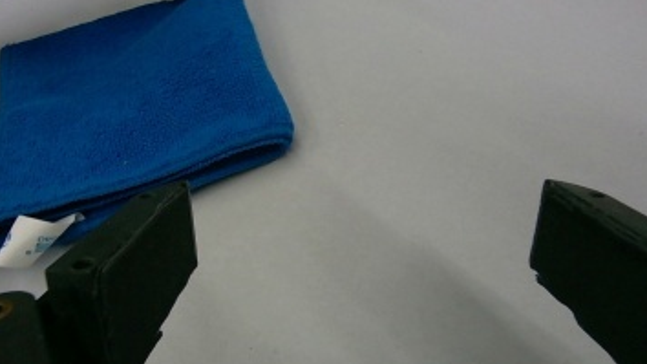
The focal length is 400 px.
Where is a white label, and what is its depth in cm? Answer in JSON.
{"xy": [31, 236], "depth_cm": 16.4}
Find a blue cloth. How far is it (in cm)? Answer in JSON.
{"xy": [121, 108], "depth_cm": 20.2}
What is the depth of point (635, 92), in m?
0.17
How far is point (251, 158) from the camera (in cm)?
18.0
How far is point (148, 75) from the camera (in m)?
0.21
